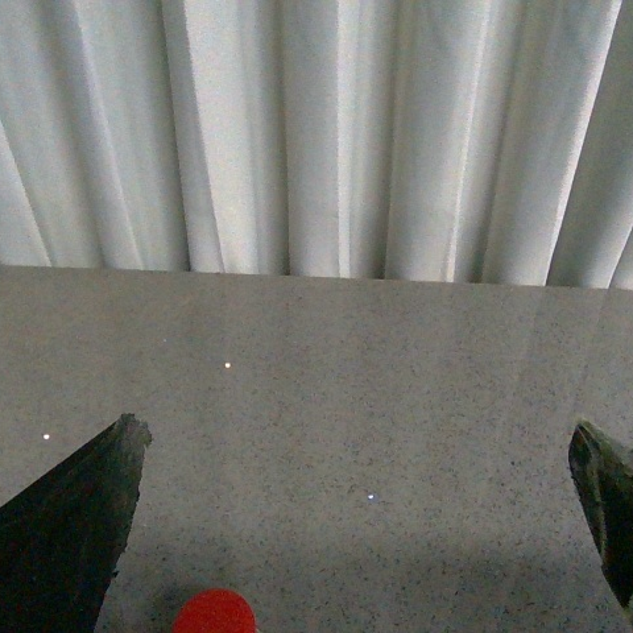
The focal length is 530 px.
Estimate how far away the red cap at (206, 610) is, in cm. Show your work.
Real size ≈ 3.4 cm
Edge pixels: (180, 610), (252, 610)
Size in pixels = 252 − 180 = 72 px
Depth = focal length × real size / size in pixels = 530 × 3.4 / 72 = 25.0 cm
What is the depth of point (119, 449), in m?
0.087
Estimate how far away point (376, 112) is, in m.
0.606
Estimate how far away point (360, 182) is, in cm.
64.9
